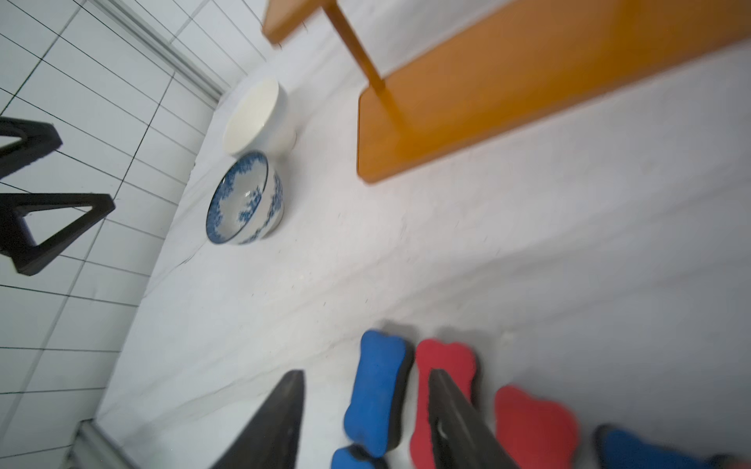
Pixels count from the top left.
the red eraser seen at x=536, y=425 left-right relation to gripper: right
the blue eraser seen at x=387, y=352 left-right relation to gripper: right
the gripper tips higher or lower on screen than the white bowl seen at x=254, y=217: lower
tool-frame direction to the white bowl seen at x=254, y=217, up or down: down
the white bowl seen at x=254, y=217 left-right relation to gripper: left
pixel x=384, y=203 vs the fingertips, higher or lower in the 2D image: higher
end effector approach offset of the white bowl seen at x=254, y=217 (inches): 8.1
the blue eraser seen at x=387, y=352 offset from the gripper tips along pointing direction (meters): 0.072
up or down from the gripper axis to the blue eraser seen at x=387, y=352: down
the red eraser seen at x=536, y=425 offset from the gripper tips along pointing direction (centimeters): 1.6
